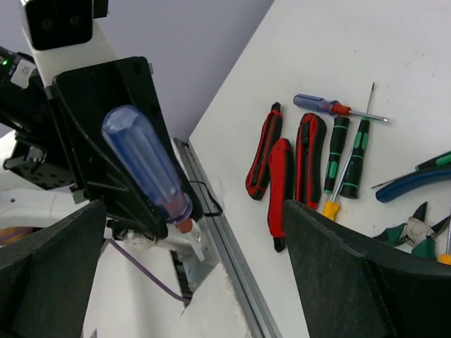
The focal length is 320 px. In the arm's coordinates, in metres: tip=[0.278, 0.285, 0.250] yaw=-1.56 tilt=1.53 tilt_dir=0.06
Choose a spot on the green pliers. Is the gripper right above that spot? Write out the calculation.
Green pliers: pixel (416, 233)
Going straight down, the gripper lands at: (447, 293)
Error right in the image ≈ 0.003 m
Error up in the image ≈ 0.049 m
Image right, in the arm's axes = (cos(yaw), sin(yaw)) = (cos(-1.56), sin(-1.56)) = (0.011, -1.000)
Image up, in the arm's axes = (-sin(yaw), cos(yaw)) = (1.000, 0.011)
Move = error right × image right + error up × image up = 0.003 × (0.011, -1.000) + 0.049 × (1.000, 0.011) = (0.049, -0.002) m
Goal = tip + move = (0.278, 0.285) + (0.049, -0.002) = (0.327, 0.283) m
Length of the move = √(0.049² + (-0.002)²) = 0.049 m
Lined up (within 0.02 m)? 0.049 ≥ 0.02, so no
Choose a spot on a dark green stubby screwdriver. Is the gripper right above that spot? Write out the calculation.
Dark green stubby screwdriver: pixel (353, 171)
Going straight down, the gripper lands at: (447, 293)
Error right in the image ≈ -0.031 m
Error up in the image ≈ 0.135 m
Image right, in the arm's axes = (cos(yaw), sin(yaw)) = (cos(-1.56), sin(-1.56)) = (0.011, -1.000)
Image up, in the arm's axes = (-sin(yaw), cos(yaw)) = (1.000, 0.011)
Move = error right × image right + error up × image up = -0.031 × (0.011, -1.000) + 0.135 × (1.000, 0.011) = (0.135, 0.032) m
Goal = tip + move = (0.278, 0.285) + (0.135, 0.032) = (0.413, 0.317) m
Length of the move = √(0.135² + 0.032²) = 0.139 m
Lined up (within 0.02 m)? 0.139 ≥ 0.02, so no
